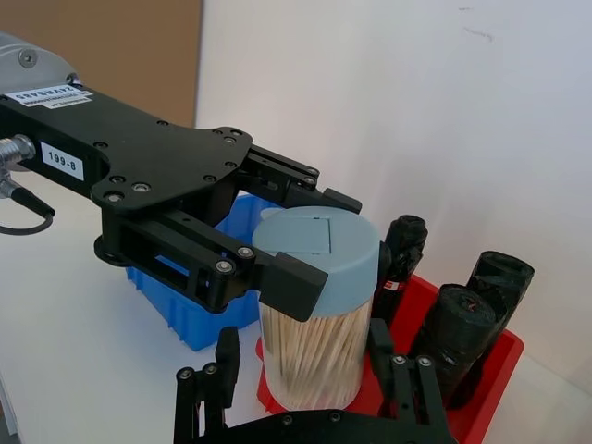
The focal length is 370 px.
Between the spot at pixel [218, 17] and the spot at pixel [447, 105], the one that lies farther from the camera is the spot at pixel [218, 17].
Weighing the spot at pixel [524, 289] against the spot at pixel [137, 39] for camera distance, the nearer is the spot at pixel [524, 289].
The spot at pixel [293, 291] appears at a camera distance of 4.5 inches.
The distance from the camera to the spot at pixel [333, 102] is 23.5 inches.
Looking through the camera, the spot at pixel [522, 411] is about 15.4 inches away.
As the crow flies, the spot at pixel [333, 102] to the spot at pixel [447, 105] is 7.4 inches.
